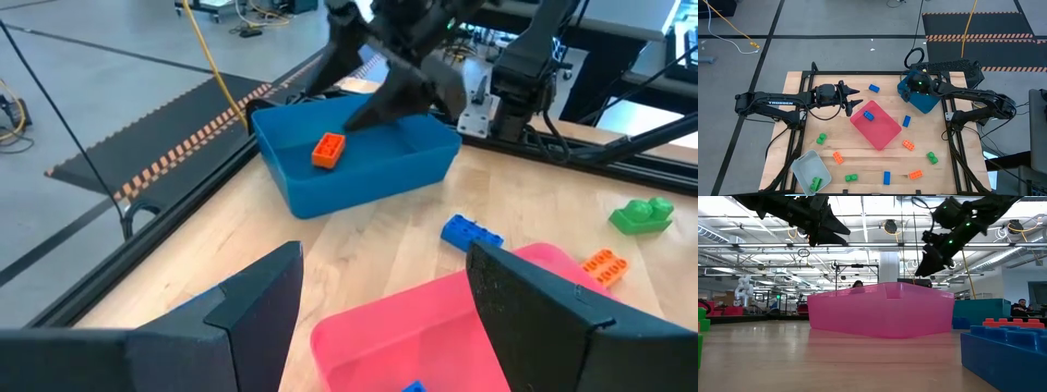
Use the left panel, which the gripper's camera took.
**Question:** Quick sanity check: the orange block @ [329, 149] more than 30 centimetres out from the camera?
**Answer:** Yes

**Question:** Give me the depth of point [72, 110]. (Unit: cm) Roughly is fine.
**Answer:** The camera is 227 centimetres from point [72, 110].

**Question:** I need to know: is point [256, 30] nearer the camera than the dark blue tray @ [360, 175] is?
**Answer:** No

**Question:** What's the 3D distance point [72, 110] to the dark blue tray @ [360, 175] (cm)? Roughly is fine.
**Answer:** Roughly 266 centimetres.

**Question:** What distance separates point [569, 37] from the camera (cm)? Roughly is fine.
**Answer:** Estimated at 76 centimetres.

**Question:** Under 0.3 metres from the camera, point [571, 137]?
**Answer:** No

